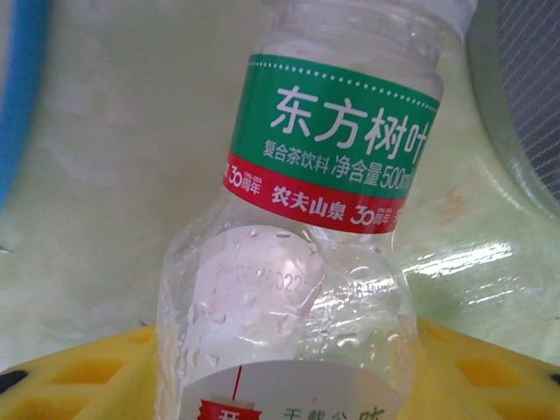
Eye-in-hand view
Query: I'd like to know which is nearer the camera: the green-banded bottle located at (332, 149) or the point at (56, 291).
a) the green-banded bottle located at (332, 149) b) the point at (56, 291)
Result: a)
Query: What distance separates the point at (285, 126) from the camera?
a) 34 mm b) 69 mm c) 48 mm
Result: b)
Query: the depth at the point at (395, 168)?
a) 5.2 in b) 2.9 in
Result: b)
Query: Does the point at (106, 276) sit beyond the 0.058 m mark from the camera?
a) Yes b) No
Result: a)
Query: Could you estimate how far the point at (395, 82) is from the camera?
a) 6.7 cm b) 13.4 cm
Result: a)
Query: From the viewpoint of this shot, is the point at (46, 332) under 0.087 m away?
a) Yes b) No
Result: b)
